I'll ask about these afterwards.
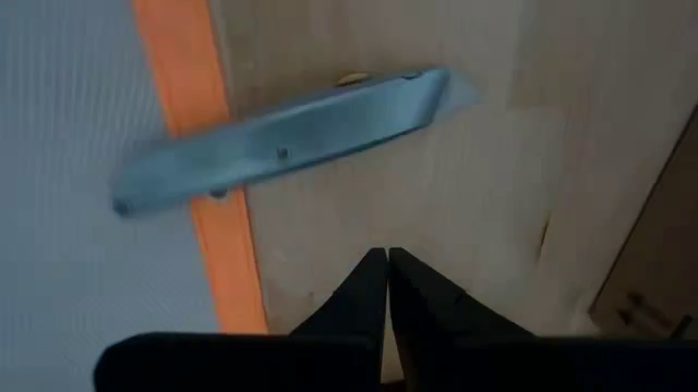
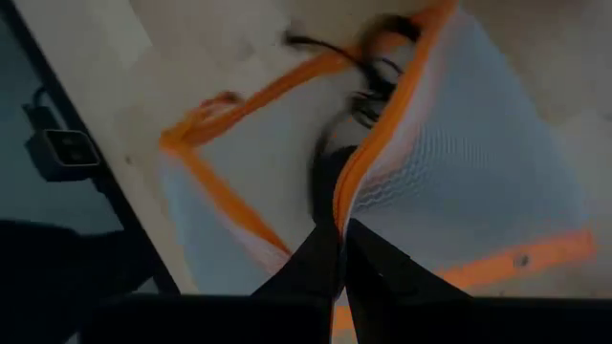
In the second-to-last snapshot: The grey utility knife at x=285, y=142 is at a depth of 14.9 cm.
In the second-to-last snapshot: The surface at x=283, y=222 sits 17.3 cm from the camera.
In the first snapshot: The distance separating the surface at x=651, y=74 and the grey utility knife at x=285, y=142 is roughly 18.1 cm.
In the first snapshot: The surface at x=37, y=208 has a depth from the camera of 14.4 cm.
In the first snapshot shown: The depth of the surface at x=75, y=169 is 14.0 cm.
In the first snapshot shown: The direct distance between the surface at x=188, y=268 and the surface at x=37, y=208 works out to 6.4 cm.
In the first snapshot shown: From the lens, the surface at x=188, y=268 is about 17.1 cm away.
